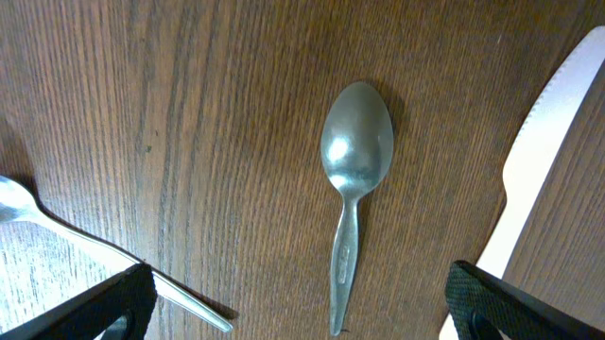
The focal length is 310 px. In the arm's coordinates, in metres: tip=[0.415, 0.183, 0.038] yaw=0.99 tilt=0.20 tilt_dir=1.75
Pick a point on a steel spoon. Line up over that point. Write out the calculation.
Steel spoon: pixel (20, 209)
Where the gripper would land: (286, 212)
Offset right in the image ≈ -0.108 m
Offset up in the image ≈ 0.007 m
Image right, in the arm's axes = (cos(yaw), sin(yaw)) = (cos(0.99), sin(0.99)) = (0.549, 0.836)
Image up, in the arm's axes = (-sin(yaw), cos(yaw)) = (-0.836, 0.549)
Move = offset right × image right + offset up × image up = -0.108 × (0.549, 0.836) + 0.007 × (-0.836, 0.549) = (-0.065, -0.086) m
New position = tip + move = (0.415, 0.183) + (-0.065, -0.086) = (0.350, 0.097) m
Distance to move = √((-0.065)² + (-0.086)²) = 0.108 m
Lined up to begin with (within 0.02 m)? 0.108 ≥ 0.02, so no
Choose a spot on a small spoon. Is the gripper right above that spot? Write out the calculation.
Small spoon: pixel (357, 127)
Where the gripper would land: (286, 212)
Offset right in the image ≈ 0.028 m
Offset up in the image ≈ 0.039 m
Image right, in the arm's axes = (cos(yaw), sin(yaw)) = (cos(0.99), sin(0.99)) = (0.549, 0.836)
Image up, in the arm's axes = (-sin(yaw), cos(yaw)) = (-0.836, 0.549)
Move = offset right × image right + offset up × image up = 0.028 × (0.549, 0.836) + 0.039 × (-0.836, 0.549) = (-0.017, 0.045) m
New position = tip + move = (0.415, 0.183) + (-0.017, 0.045) = (0.398, 0.228) m
Distance to move = √((-0.017)² + 0.045²) = 0.048 m
Lined up (within 0.02 m)? 0.048 ≥ 0.02, so no
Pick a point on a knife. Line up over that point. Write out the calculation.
Knife: pixel (546, 123)
Where the gripper would land: (286, 212)
Offset right in the image ≈ 0.120 m
Offset up in the image ≈ 0.039 m
Image right, in the arm's axes = (cos(yaw), sin(yaw)) = (cos(0.99), sin(0.99)) = (0.549, 0.836)
Image up, in the arm's axes = (-sin(yaw), cos(yaw)) = (-0.836, 0.549)
Move = offset right × image right + offset up × image up = 0.120 × (0.549, 0.836) + 0.039 × (-0.836, 0.549) = (0.033, 0.122) m
New position = tip + move = (0.415, 0.183) + (0.033, 0.122) = (0.448, 0.305) m
Distance to move = √(0.033² + 0.122²) = 0.126 m
Lined up to begin with (within 0.02 m)? 0.126 ≥ 0.02, so no
